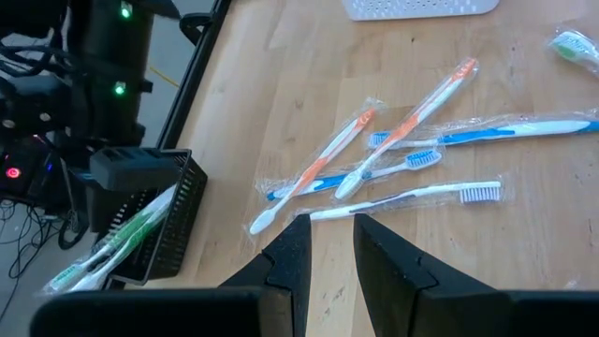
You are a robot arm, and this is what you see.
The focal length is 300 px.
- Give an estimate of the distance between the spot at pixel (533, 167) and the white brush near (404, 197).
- Roughly 4.1 inches.
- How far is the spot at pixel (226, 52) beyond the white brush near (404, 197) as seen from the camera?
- Roughly 8.8 inches.
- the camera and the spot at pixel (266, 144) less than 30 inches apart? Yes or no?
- Yes.
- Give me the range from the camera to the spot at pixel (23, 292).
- Roughly 75.1 inches.
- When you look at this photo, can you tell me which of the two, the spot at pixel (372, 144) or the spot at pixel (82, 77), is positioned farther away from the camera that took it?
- The spot at pixel (372, 144).
